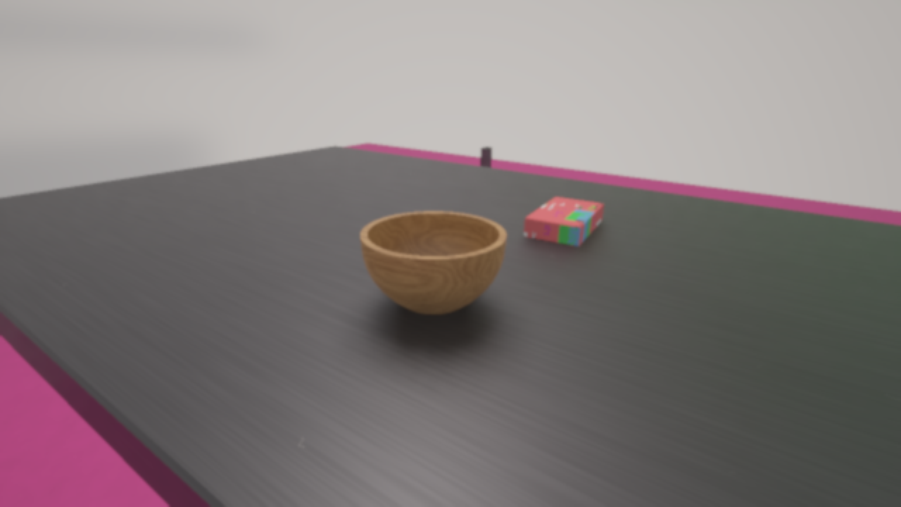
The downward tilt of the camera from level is 22 deg.
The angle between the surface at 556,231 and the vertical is 1 deg.
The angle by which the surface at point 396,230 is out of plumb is 5 deg.
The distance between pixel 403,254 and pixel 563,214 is 19.7 cm.
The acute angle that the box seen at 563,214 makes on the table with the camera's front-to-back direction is 29 deg.
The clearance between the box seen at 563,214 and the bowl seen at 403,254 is 9.4 cm.
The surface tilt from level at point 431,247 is 66 deg.
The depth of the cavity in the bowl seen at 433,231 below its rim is 3.8 cm.
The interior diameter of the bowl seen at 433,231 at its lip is 7.4 cm.
